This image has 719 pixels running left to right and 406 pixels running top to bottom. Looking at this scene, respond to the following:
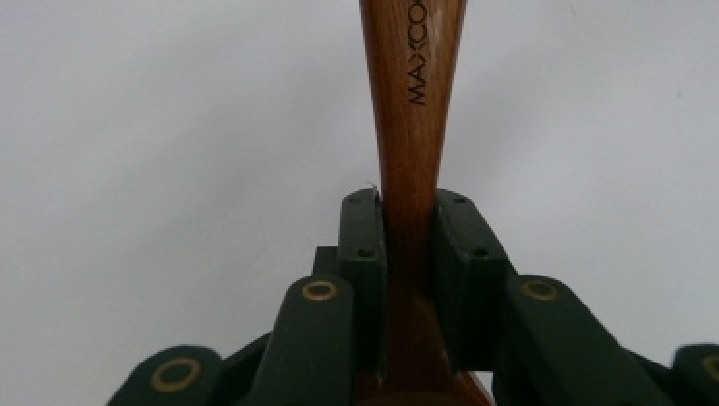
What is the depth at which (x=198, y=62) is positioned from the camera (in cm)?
18.6

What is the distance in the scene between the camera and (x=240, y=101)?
182 mm

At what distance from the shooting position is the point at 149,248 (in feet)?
0.537

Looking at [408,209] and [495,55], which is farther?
[495,55]

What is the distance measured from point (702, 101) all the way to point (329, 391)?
0.222 m

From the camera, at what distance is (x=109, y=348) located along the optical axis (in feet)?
0.503

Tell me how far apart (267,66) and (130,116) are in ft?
0.205

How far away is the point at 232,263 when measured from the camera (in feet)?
0.535

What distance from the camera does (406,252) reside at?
0.312 ft

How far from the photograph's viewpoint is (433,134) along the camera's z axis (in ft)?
0.281

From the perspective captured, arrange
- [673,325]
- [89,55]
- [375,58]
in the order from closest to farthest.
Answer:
1. [375,58]
2. [673,325]
3. [89,55]

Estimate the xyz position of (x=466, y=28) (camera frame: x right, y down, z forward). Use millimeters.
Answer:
(50, -82, 196)

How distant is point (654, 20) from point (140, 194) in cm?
24.8

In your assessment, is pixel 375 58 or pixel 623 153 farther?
pixel 623 153

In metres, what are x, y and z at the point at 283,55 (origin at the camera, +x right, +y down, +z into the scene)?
(-0.034, -0.067, 0.188)

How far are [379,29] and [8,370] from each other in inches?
6.90

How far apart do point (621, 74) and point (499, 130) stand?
67 millimetres

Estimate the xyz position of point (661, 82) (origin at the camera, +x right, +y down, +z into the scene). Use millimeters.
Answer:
(139, -56, 191)

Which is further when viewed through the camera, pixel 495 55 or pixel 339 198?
pixel 495 55

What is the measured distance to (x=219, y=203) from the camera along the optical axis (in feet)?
0.556

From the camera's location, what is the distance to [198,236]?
165mm

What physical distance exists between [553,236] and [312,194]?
0.327 feet

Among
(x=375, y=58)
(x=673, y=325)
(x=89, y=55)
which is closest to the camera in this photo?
(x=375, y=58)
